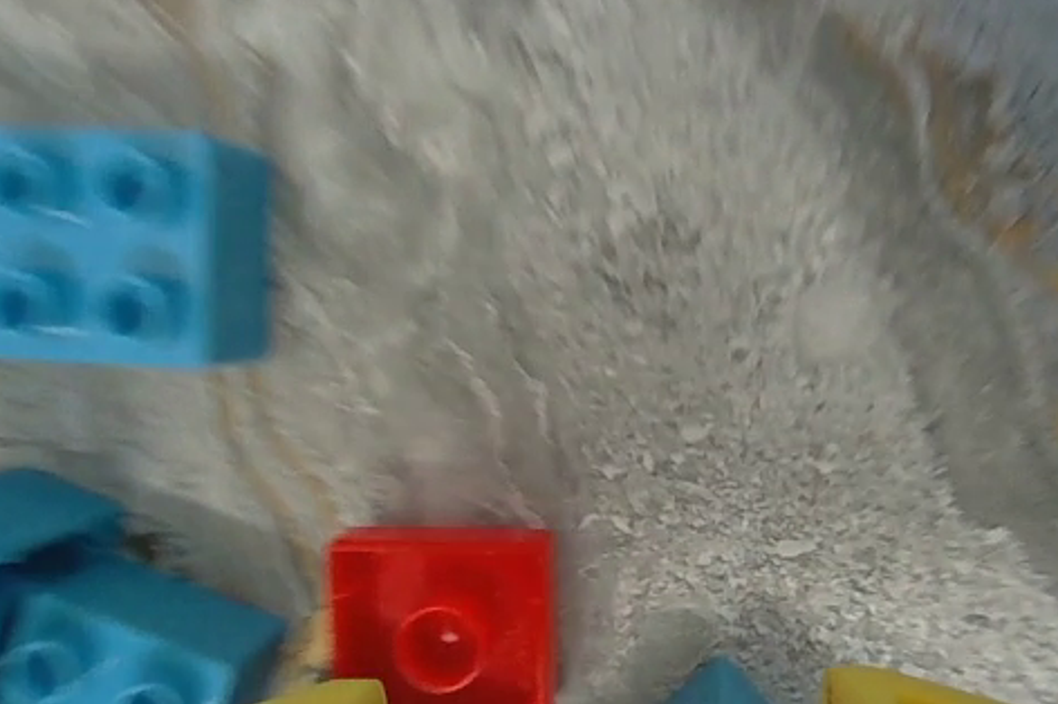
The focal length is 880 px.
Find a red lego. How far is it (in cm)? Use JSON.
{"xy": [442, 615], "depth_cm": 12.5}
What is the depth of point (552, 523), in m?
0.134
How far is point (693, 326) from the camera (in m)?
0.130
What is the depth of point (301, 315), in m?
0.135
